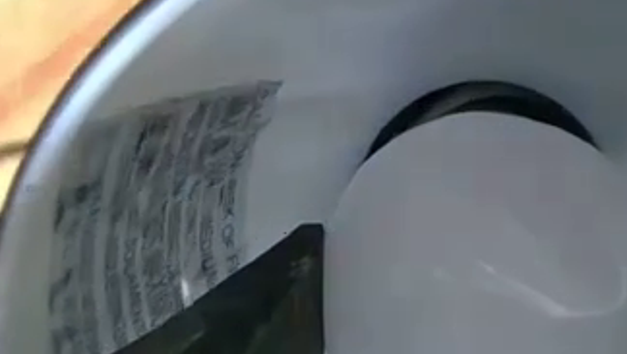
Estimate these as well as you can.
Tell me how far into the scene point (550, 318) sits, measured from the camera.
Answer:
87 millimetres
At what distance from the camera does the white lightbulb near (490, 283) appear?
Answer:
90 millimetres
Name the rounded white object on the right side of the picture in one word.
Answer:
Lightbulb
Estimate how far from the lens point (93, 18) is.
Answer:
402 millimetres
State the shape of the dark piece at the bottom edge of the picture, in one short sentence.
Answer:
It looks triangular.
What's the camera depth reading for point (604, 240)?
Answer:
88 millimetres
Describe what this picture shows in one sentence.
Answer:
A close-up view into a pale lamp shade shows a white bulb, a printed label on the inner wall and a dark pointed piece at the bottom edge.
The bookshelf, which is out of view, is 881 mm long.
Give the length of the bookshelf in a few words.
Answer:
881 mm
